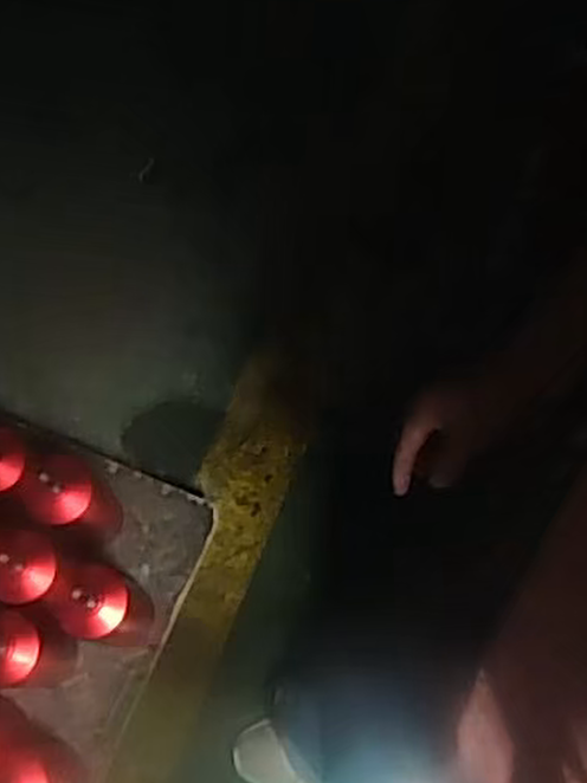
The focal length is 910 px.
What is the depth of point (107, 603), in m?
1.056
